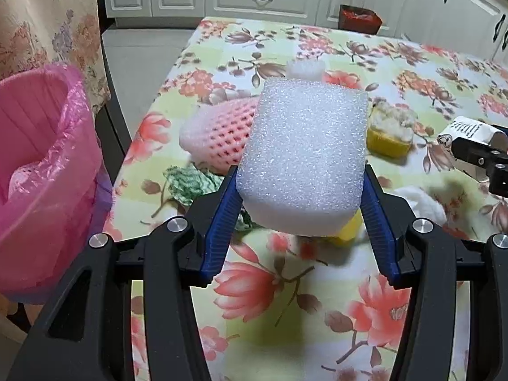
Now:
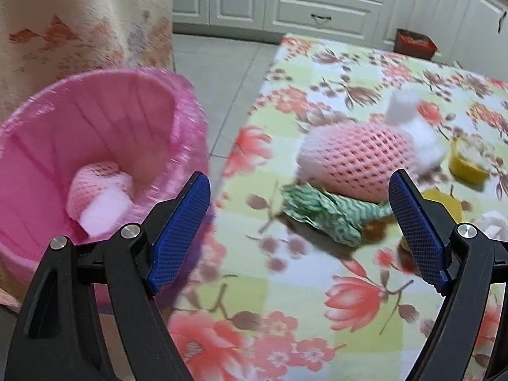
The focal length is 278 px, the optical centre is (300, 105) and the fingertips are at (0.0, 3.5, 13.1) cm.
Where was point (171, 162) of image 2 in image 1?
[52, 152]
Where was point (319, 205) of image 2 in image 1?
[199, 187]
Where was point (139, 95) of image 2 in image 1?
[51, 93]
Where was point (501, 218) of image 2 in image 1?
[416, 192]
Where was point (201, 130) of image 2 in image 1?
[81, 118]
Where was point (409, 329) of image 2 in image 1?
[309, 320]
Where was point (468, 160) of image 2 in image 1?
[383, 132]
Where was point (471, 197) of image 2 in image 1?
[390, 172]
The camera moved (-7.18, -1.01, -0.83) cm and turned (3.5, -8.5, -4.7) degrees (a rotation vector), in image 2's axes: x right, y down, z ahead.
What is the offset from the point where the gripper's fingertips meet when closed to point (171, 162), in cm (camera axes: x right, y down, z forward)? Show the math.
In image 1: (52, 152)
Lens distortion: too large to triangulate
Estimated depth ≈ 16.6 cm
Right of the camera ≈ -8.5 cm
Down from the camera ≈ 3.8 cm
From the fingertips = (right, down, depth) - fingertips = (-8.5, 3.8, 16.6) - (0.0, 3.5, 13.1) = (-8.5, 0.3, 3.5) cm
If I closed now, would that point be between the fingertips? no
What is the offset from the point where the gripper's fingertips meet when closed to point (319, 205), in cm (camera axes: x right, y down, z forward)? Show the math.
In image 1: (199, 187)
Lens distortion: too large to triangulate
Estimated depth ≈ 22.4 cm
Right of the camera ≈ 1.6 cm
Down from the camera ≈ 8.5 cm
From the fingertips = (right, down, depth) - fingertips = (1.6, 8.5, 22.4) - (0.0, 3.5, 13.1) = (1.6, 5.0, 9.3) cm
If I closed now, would that point be between the fingertips? no
